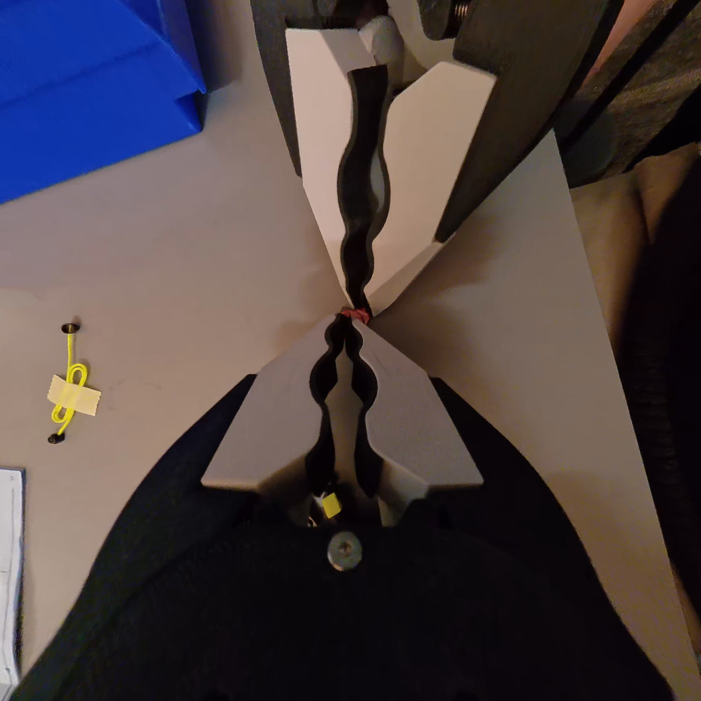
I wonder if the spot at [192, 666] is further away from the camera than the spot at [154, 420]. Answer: No
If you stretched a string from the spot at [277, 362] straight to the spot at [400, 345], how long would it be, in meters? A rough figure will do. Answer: 0.08
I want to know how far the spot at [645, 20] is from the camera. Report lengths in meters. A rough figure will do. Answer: 0.78
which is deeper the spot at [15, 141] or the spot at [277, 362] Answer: spot at [15, 141]
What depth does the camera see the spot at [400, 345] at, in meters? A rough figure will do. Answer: 0.16
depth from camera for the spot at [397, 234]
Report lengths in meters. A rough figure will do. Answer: 0.10
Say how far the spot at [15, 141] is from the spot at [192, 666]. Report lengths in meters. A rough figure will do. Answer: 0.23
